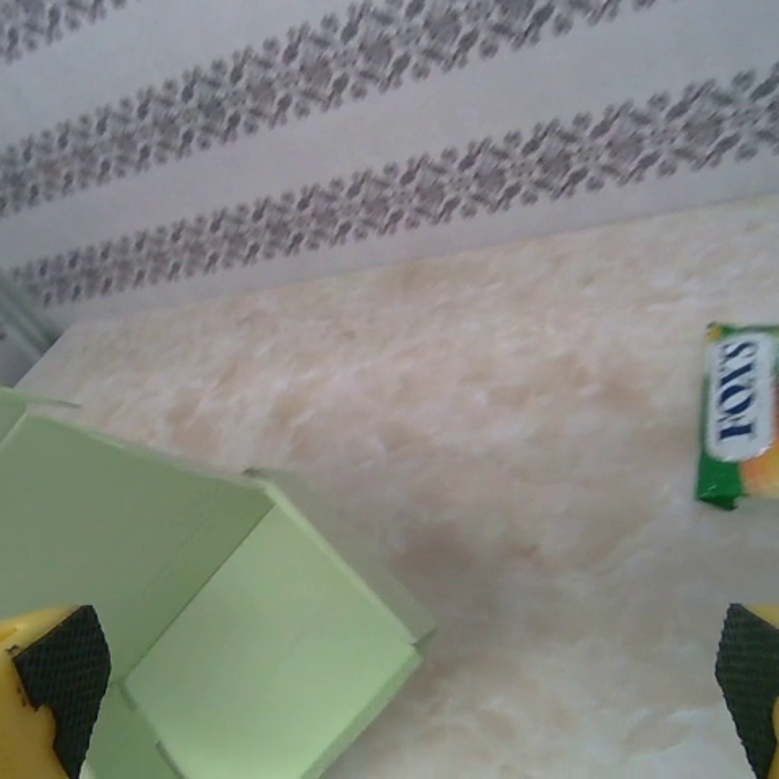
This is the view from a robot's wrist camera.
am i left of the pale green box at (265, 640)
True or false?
False.
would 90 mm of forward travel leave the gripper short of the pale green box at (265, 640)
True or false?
True.
